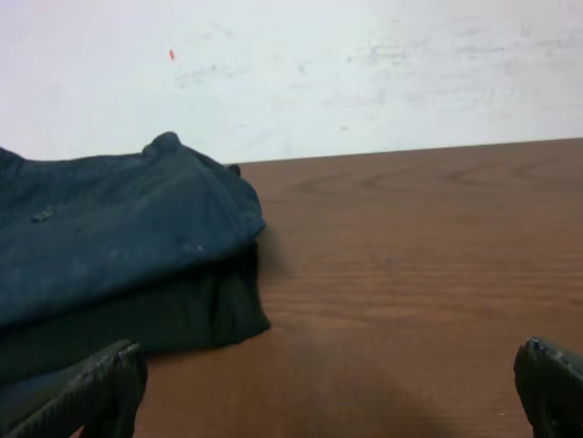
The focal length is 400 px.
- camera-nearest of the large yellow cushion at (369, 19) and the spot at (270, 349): Not found.
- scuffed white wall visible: Yes.
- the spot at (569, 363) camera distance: 7.2 centimeters.
